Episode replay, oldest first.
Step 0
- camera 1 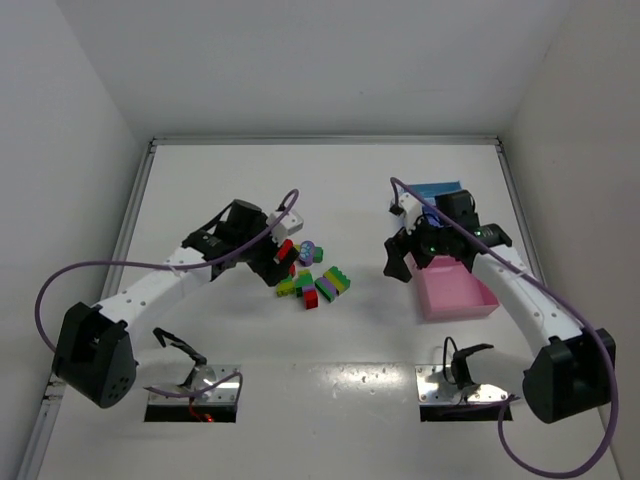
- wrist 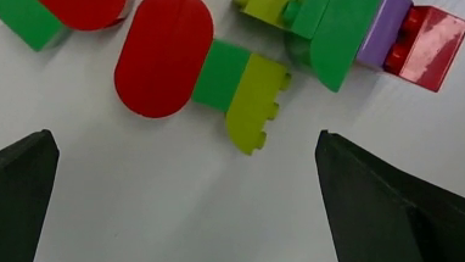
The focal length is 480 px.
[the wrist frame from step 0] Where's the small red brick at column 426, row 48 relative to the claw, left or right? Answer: right
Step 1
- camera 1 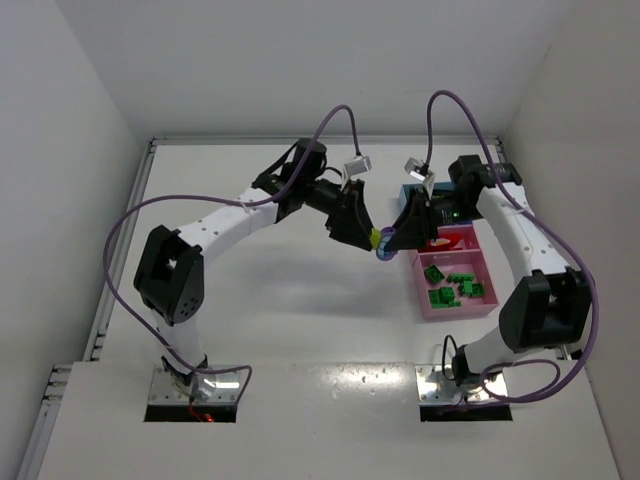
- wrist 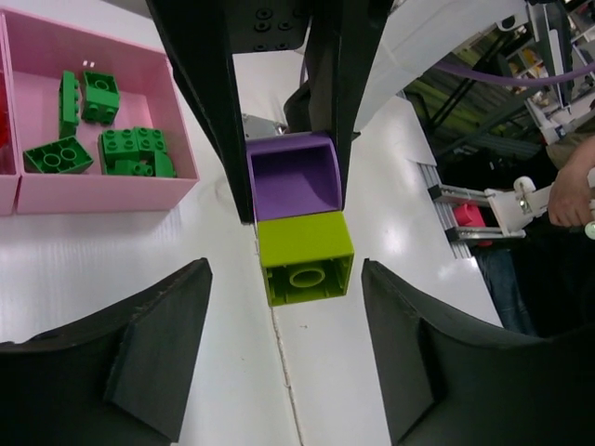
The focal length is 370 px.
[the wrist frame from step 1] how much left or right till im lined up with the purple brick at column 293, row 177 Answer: right by 0.4 centimetres
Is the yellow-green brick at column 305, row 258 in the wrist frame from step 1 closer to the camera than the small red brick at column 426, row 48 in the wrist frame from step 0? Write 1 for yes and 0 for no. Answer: 1
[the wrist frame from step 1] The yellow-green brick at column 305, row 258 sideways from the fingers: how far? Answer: right by 0.8 centimetres
